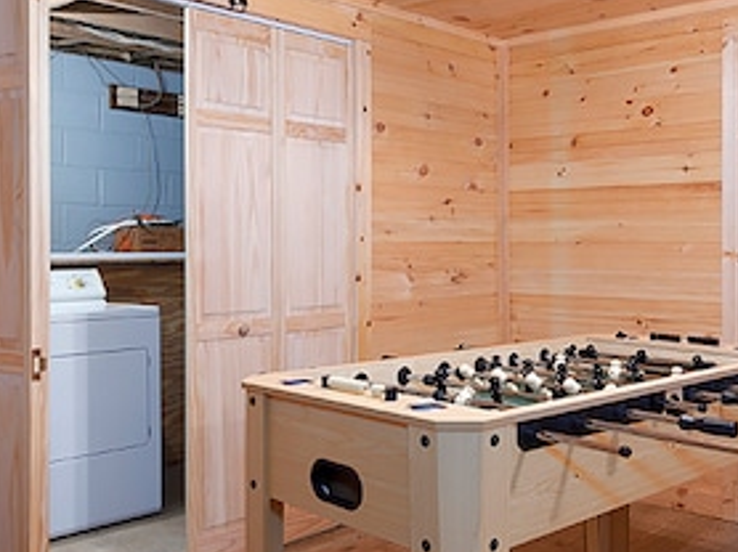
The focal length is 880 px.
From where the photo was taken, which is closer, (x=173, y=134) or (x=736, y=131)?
(x=736, y=131)

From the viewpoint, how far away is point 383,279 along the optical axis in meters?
3.98

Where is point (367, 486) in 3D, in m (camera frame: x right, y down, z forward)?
(0.01, 0.43, 1.84)

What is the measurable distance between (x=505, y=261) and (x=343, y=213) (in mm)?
1102

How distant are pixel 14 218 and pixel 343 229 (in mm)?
1516

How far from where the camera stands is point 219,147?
11.2 ft

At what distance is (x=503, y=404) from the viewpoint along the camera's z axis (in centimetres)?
191

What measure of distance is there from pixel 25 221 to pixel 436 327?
2.11 metres

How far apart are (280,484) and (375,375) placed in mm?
385

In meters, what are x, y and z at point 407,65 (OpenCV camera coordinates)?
(0.19, -0.98, 4.07)

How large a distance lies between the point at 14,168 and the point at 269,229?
1166mm

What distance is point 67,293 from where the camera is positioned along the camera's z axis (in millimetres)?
4063

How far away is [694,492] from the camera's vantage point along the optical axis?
382 cm

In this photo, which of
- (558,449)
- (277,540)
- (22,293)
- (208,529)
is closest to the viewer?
(558,449)

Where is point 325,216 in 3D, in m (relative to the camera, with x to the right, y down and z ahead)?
(-0.17, -0.25, 3.76)

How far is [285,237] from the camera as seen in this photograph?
11.9 ft

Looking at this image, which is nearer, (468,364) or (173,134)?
(468,364)

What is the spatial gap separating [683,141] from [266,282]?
6.31ft

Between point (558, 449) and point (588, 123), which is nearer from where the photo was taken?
point (558, 449)

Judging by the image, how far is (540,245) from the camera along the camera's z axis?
14.4 feet

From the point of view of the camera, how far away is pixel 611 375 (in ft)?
7.35

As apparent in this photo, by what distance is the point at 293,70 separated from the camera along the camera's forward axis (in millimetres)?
3633

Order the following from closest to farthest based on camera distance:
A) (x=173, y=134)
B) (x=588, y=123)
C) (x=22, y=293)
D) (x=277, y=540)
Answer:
(x=277, y=540), (x=22, y=293), (x=588, y=123), (x=173, y=134)
